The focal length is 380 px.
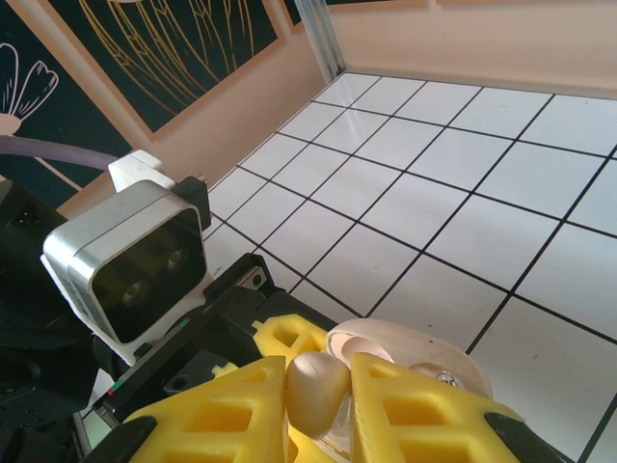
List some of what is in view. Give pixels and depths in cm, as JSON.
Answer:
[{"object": "charging case", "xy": [415, 359], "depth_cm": 11.2}, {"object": "tiled table", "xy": [463, 222], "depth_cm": 42.5}]

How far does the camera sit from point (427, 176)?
19.44 inches

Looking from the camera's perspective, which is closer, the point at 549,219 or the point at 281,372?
the point at 281,372

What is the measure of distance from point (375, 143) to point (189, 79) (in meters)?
0.347

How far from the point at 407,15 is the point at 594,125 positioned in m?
0.350

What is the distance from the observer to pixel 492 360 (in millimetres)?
322

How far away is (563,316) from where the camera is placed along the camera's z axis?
324 mm

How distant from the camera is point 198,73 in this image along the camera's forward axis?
0.669 m

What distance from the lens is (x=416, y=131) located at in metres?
0.562

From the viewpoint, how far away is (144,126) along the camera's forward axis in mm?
642

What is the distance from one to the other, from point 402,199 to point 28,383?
0.409 meters

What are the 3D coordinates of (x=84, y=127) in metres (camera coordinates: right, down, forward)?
(-0.349, -0.168, 0.589)

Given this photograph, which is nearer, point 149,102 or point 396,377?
point 396,377

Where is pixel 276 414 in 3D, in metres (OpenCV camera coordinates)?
(-0.006, 0.031, 0.065)

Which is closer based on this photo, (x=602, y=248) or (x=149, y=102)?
(x=602, y=248)

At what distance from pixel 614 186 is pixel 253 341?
0.415 meters

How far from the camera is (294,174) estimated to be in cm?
61.1

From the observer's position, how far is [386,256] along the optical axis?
0.436m
